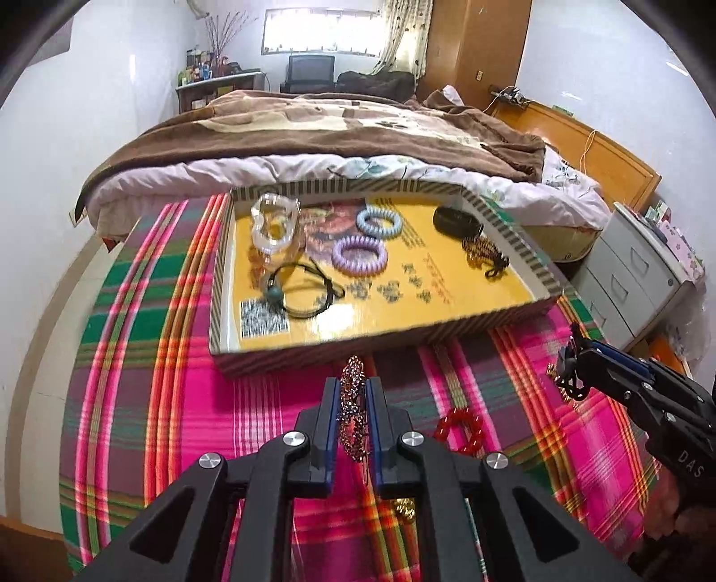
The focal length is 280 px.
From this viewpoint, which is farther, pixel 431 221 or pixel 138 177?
pixel 138 177

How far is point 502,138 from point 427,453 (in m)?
1.58

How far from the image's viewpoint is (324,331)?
207mm

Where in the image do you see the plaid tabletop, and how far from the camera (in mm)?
(134,381), 158 mm

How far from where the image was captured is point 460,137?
1.03 meters

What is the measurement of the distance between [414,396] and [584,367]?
116mm

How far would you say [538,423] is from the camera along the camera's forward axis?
0.17 meters

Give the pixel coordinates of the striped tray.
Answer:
[358, 354]

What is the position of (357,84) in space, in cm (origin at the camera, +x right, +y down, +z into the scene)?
(2.0, -192.1, 172.2)

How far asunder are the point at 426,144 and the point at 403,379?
910 millimetres

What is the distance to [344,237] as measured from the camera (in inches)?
11.12

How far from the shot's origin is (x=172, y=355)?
7.01 inches

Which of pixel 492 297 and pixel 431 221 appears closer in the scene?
pixel 492 297

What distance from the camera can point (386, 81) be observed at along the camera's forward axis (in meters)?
1.74

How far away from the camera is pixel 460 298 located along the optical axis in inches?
9.71

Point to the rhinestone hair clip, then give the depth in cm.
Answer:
(352, 405), 11.7 cm

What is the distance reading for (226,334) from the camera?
194 millimetres

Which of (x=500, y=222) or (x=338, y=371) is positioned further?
(x=500, y=222)

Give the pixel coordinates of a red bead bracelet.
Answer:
[459, 432]

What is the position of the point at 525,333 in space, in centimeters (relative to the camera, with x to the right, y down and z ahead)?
(16.7, 1.9, 23.3)

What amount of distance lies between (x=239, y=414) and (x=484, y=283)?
25.6 cm
